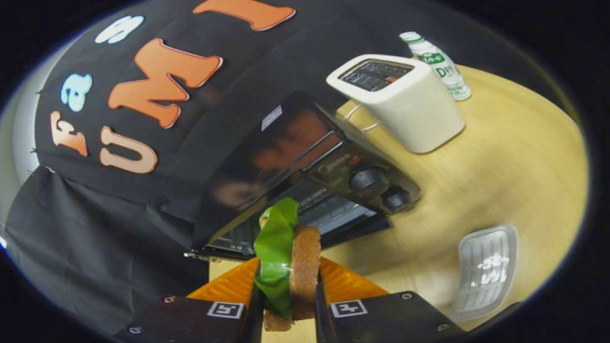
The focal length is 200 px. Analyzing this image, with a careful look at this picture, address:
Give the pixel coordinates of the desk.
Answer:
(485,160)

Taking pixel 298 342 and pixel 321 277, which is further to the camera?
pixel 298 342

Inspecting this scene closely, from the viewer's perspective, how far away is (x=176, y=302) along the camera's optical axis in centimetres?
5.9

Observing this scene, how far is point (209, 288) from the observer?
0.084 metres

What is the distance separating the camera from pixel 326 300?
82 mm

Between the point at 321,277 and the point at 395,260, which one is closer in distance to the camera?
the point at 321,277

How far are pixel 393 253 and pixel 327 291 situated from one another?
0.176m

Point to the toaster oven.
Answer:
(314,166)

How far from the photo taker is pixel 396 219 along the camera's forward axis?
9.35 inches

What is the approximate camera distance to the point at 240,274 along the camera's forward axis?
0.106 m

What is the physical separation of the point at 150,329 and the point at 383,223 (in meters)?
0.272

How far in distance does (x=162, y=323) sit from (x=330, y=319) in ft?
0.235

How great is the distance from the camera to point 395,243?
0.224m

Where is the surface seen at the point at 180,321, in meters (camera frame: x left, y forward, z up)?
(0.045, 0.047, -0.060)

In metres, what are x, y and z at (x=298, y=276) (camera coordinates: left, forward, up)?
(0.001, 0.100, -0.058)

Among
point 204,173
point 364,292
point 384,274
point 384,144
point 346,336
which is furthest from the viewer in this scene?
point 204,173

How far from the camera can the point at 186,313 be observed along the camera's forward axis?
2.10 inches

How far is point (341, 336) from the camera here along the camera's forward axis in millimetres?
50

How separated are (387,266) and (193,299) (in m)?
0.235

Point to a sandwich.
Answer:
(292, 261)
